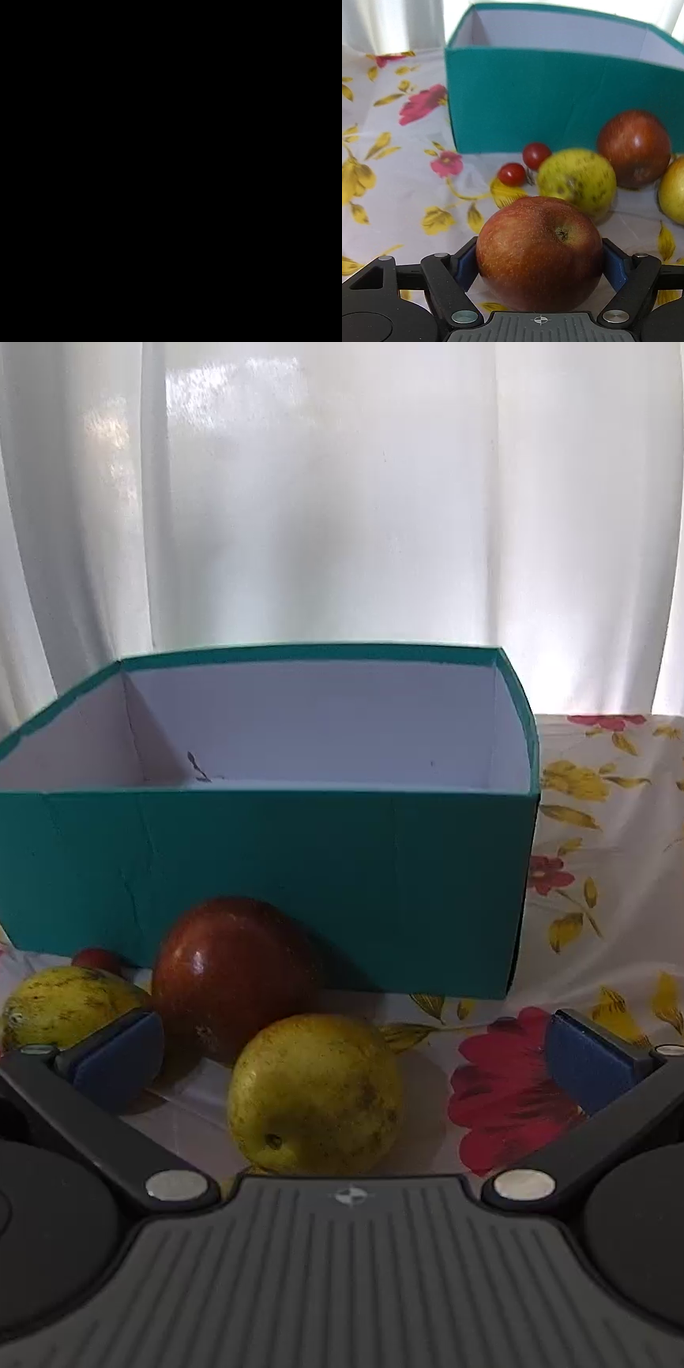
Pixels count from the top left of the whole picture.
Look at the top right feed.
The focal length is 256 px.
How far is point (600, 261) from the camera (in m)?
0.116
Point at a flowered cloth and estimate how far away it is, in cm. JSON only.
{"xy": [351, 146], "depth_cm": 23.2}
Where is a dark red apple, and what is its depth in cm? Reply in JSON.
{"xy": [635, 148], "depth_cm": 20.1}
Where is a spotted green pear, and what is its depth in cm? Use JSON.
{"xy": [577, 181], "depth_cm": 16.7}
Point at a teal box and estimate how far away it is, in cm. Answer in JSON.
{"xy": [573, 105], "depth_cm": 21.9}
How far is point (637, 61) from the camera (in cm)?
18.8
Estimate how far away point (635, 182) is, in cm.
22.0
